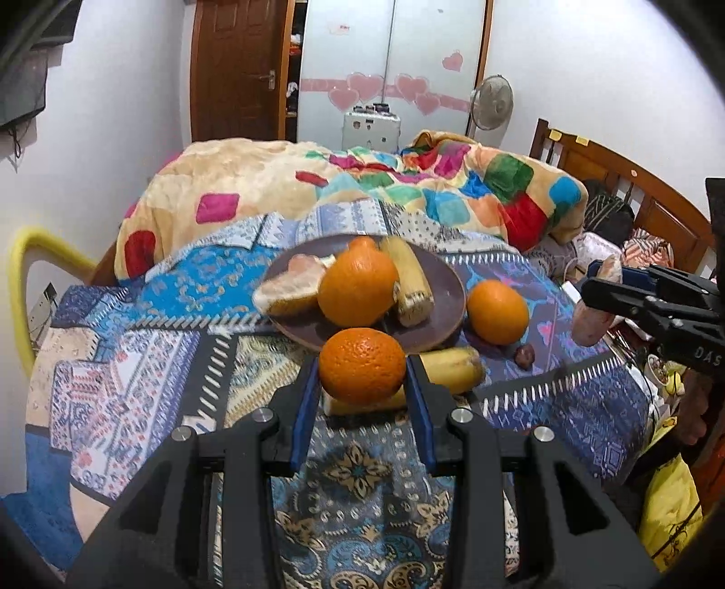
Query: Depth estimate for the spot at pixel x=194, y=258, please. Use centimetres.
Result: ~37.1 centimeters
Query: Which one is less deep in the scene, the spot at pixel x=377, y=237 or the spot at pixel x=146, y=269?
Result: the spot at pixel x=377, y=237
Query: As seen in the photo, which lies farther from the camera: the spot at pixel x=582, y=302 or the spot at pixel x=582, y=412?
Result: the spot at pixel x=582, y=412
